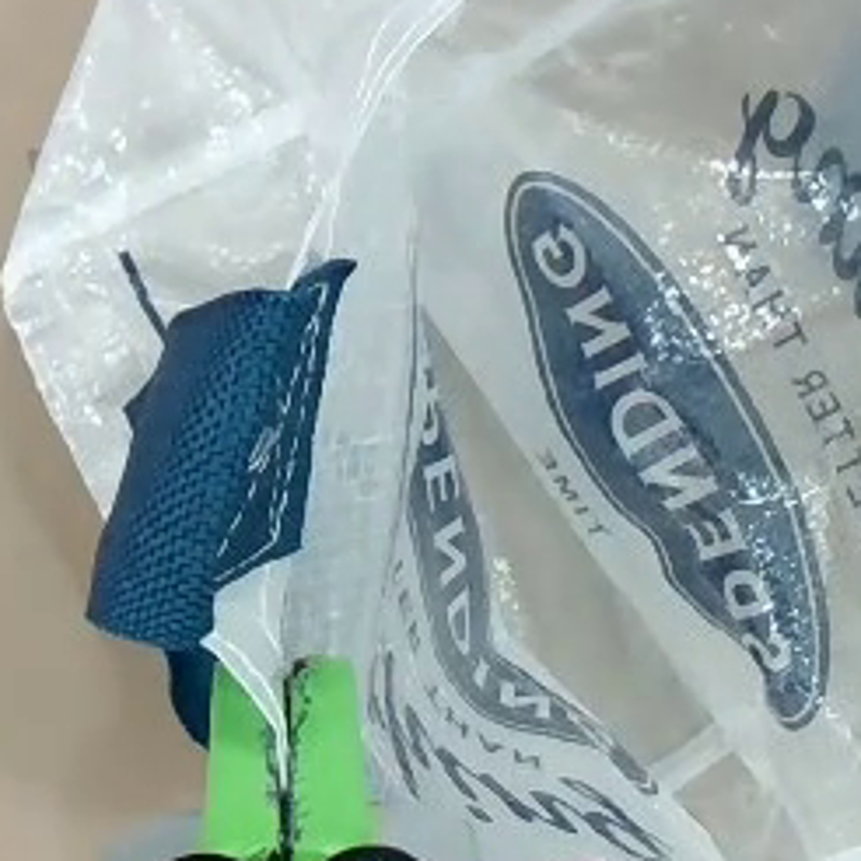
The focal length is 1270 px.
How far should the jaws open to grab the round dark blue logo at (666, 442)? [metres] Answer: ~0.043 metres
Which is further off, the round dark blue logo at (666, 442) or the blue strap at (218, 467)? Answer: the round dark blue logo
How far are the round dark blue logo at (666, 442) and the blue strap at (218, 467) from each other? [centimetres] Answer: ~19.1 centimetres
